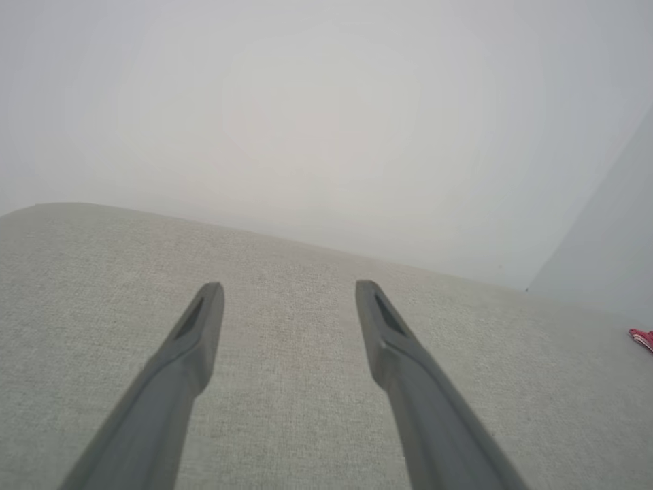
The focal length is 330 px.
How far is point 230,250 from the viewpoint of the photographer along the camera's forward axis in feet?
1.185

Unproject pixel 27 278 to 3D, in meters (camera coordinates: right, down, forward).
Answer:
(-0.260, 0.030, 0.262)

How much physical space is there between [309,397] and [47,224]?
1.097 feet

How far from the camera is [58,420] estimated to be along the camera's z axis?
0.594 feet

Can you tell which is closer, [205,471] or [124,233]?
[205,471]

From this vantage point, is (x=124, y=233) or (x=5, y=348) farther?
(x=124, y=233)

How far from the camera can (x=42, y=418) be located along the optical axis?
0.588 feet

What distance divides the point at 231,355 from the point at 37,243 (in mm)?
243

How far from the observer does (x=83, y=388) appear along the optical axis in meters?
0.200

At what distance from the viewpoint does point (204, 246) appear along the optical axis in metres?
0.356

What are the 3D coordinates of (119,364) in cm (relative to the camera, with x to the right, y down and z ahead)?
(-14.3, 8.3, 21.9)

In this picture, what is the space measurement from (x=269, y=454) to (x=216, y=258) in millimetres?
199

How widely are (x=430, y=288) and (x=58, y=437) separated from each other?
1.141 feet

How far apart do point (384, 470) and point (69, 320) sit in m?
0.248

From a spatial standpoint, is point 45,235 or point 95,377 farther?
point 45,235

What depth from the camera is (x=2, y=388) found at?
18.5 cm

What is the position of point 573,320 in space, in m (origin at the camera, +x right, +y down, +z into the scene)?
(0.285, 0.087, 0.406)

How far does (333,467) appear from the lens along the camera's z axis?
0.203 m

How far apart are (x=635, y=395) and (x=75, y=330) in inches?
19.22

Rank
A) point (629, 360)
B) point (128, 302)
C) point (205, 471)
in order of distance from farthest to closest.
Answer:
point (629, 360) → point (128, 302) → point (205, 471)

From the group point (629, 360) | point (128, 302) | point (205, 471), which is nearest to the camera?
point (205, 471)

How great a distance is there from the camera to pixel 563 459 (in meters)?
0.246

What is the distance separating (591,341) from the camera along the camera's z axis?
37.7 centimetres
